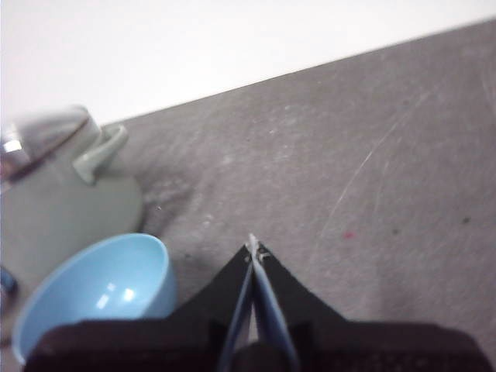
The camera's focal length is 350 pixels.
The gripper should point straight at the plate at column 101, row 291. How far must it move in each in-plane direction? Measure in metres. Count left and down as positive.

0.135, 0.128

If the end effector travels 0.23 meters straight along where it's pointed, does it stop short of the steamer at column 61, row 194? Write 1 for yes and 0 for no.

0

Camera distance of the plate at column 101, row 291? Measure in metres.

0.310

I'm aiming for the steamer at column 61, row 194: left or right from here?

left

